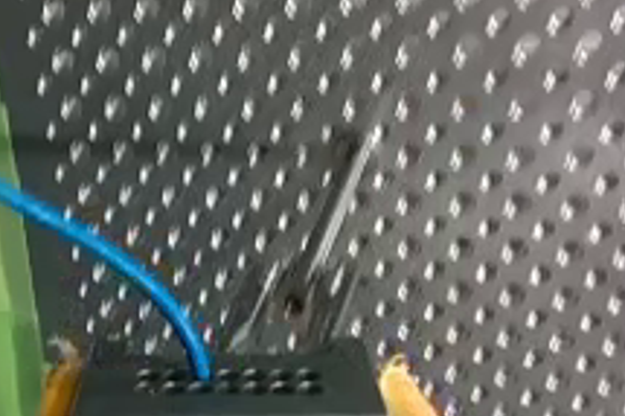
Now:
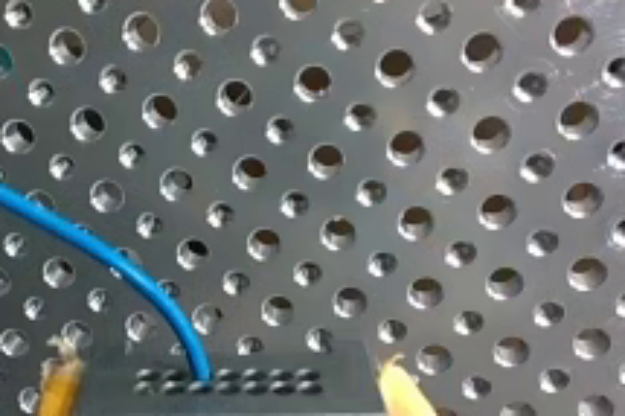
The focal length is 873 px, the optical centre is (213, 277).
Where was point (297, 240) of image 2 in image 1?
out of view
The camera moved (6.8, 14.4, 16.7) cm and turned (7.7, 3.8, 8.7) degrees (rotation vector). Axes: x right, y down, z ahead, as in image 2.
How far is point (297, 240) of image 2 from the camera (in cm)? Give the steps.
Match in image 1: out of view, so can't triangulate
Depth by eye ~ 23.4 cm
